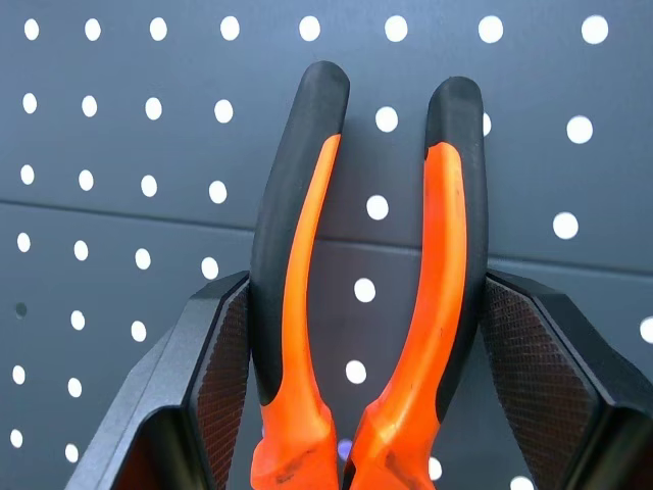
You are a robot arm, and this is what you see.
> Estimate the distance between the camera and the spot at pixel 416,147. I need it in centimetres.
11.0 cm
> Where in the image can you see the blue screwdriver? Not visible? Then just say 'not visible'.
not visible
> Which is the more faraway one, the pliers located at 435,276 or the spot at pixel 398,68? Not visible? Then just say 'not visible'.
the spot at pixel 398,68
